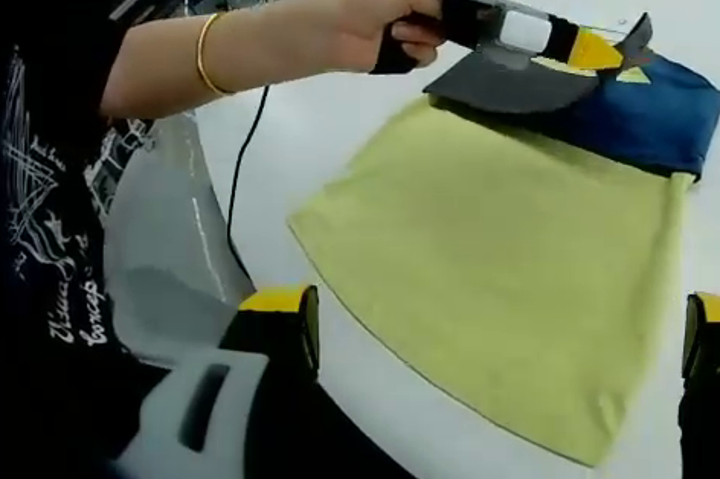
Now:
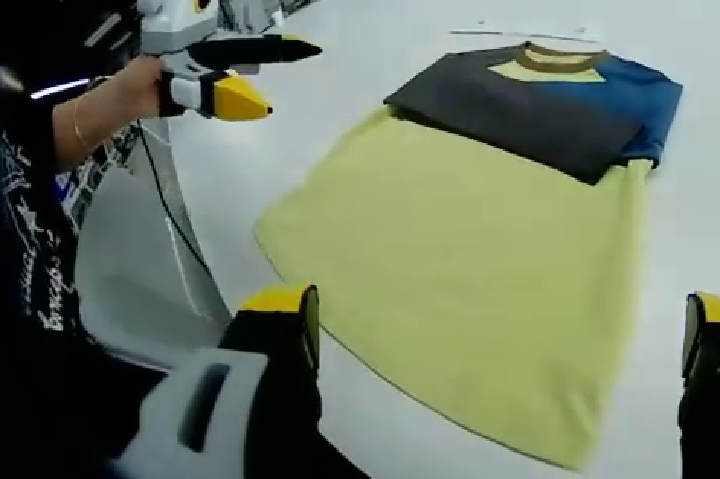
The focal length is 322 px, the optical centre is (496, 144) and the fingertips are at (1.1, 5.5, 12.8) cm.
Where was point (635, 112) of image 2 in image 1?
[678, 118]
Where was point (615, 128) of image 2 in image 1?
[658, 134]
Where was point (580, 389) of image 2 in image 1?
[608, 391]
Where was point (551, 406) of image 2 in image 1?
[576, 406]
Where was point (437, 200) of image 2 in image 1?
[478, 199]
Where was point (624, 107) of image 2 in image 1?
[668, 112]
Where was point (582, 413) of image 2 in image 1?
[608, 414]
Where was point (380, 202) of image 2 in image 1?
[421, 198]
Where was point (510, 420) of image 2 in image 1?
[534, 417]
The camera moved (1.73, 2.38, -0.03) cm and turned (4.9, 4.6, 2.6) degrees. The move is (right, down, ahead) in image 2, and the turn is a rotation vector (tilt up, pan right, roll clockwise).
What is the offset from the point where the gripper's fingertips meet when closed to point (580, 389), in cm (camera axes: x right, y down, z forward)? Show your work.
In image 1: (608, 391)
Lens distortion: too large to triangulate
Estimated depth ≈ 14.2 cm
Right of the camera ≈ 4.8 cm
Down from the camera ≈ 14.1 cm
Offset = (right, down, depth) - fingertips = (4.8, 14.1, 14.2) - (1.1, 5.5, 12.8) = (3.7, 8.6, 1.4) cm
Would the fingertips close on that exact spot? no
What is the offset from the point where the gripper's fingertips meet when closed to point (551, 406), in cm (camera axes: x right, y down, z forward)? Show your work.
In image 1: (576, 406)
Lens distortion: too large to triangulate
Estimated depth ≈ 13.7 cm
Right of the camera ≈ 3.1 cm
Down from the camera ≈ 14.9 cm
Offset = (right, down, depth) - fingertips = (3.1, 14.9, 13.7) - (1.1, 5.5, 12.8) = (2.0, 9.4, 0.9) cm
Would the fingertips close on that exact spot? no
